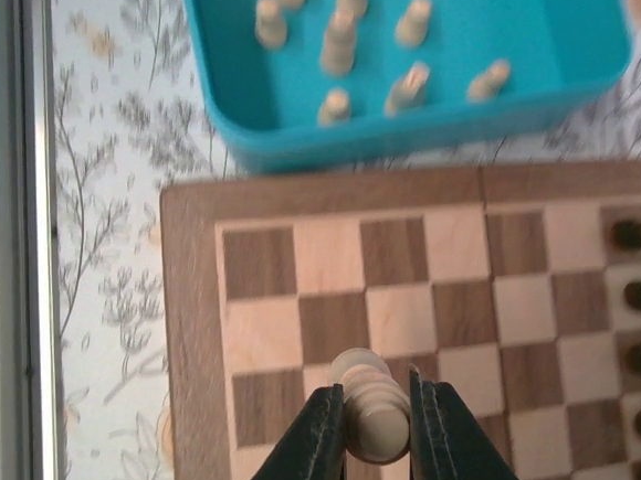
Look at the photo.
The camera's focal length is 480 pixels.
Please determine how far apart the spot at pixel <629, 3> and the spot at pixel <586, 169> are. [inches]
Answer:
about 4.8 in
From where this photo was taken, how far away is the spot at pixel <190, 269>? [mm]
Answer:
about 209 mm
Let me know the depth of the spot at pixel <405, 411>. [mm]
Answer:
about 78 mm
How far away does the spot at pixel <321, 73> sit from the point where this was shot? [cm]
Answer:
about 24.2 cm
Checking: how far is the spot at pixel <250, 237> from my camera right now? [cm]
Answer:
about 21.1 cm
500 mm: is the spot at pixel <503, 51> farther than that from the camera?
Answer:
no
